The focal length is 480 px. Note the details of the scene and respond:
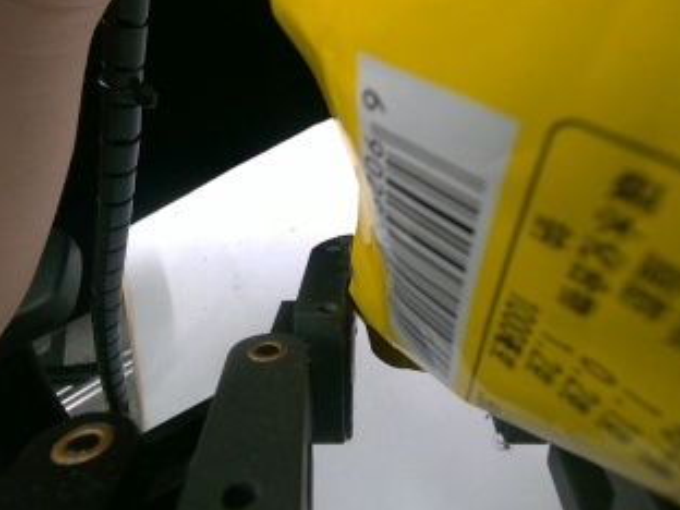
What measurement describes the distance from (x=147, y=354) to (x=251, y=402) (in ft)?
0.847

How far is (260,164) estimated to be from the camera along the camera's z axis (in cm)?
39.3

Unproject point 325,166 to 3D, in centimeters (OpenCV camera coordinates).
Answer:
(-1.0, -6.7, 35.9)

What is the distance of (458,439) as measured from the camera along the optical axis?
194 millimetres

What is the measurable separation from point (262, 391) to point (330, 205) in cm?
26.6

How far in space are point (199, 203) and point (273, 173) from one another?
6.4cm

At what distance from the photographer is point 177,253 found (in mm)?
351

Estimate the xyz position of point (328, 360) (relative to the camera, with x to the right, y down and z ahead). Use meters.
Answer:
(-0.002, 0.019, 0.086)

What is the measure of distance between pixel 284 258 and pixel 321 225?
0.033 m

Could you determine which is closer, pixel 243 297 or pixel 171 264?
pixel 243 297

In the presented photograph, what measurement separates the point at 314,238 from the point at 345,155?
84 millimetres

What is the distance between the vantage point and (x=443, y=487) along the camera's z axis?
0.184m

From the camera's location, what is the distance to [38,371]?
0.333m

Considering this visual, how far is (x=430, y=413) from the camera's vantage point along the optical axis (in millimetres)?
206

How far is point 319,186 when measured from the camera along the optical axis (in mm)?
345

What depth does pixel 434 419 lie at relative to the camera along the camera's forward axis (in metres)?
0.203

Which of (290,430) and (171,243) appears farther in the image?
(171,243)

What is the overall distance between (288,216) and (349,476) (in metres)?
0.184

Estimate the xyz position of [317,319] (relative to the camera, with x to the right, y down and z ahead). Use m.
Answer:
(-0.004, 0.012, 0.087)

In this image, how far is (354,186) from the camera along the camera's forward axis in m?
0.331

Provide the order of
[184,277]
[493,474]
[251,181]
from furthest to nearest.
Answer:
[251,181]
[184,277]
[493,474]

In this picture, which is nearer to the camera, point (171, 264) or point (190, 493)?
point (190, 493)

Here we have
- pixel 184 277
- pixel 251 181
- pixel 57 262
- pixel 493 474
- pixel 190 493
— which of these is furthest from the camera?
pixel 251 181
